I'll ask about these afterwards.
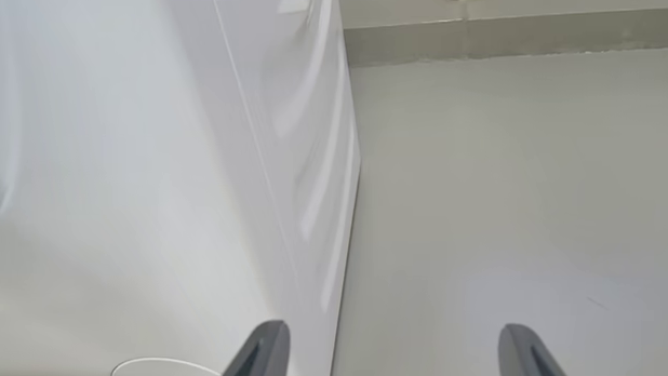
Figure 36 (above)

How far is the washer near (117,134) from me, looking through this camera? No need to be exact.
approximately 266 millimetres
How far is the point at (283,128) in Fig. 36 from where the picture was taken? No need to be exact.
approximately 372 millimetres
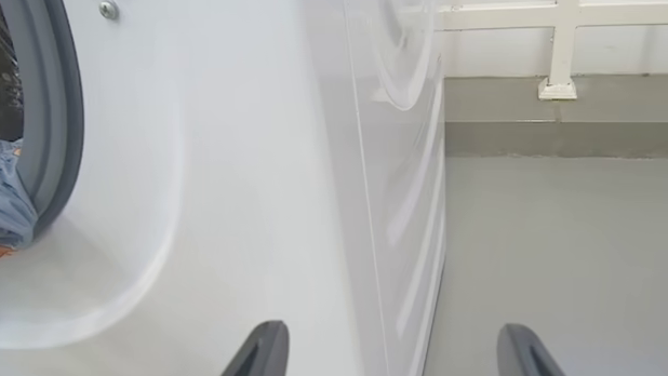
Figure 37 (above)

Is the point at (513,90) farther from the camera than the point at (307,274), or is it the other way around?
the point at (513,90)
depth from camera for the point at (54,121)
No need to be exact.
approximately 294 millimetres
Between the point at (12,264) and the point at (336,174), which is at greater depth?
the point at (12,264)
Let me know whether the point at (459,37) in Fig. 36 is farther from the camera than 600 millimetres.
yes
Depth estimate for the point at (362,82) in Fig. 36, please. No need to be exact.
approximately 949 millimetres
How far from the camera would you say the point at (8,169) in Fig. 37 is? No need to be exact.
approximately 325 millimetres
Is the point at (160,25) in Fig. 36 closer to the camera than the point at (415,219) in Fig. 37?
yes
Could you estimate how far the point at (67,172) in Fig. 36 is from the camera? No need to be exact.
approximately 285 millimetres
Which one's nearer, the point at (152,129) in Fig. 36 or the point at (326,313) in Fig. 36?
the point at (152,129) in Fig. 36
